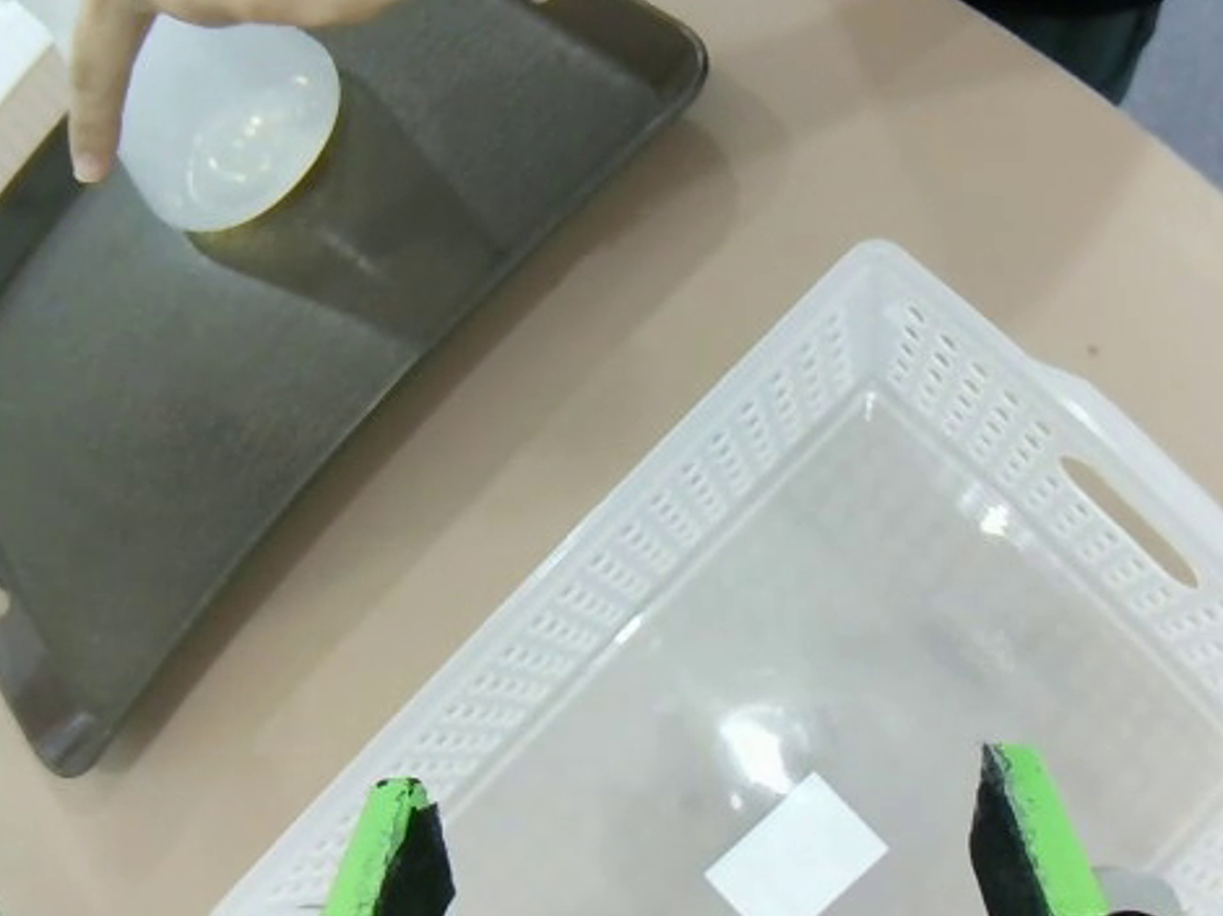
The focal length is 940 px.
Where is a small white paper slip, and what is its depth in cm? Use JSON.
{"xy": [800, 860], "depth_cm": 30.0}
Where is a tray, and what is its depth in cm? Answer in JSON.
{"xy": [123, 391], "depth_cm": 36.4}
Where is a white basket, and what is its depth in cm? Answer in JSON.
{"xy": [886, 435], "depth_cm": 31.3}
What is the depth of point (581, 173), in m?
0.343
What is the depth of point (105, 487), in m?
0.359
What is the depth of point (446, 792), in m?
0.313
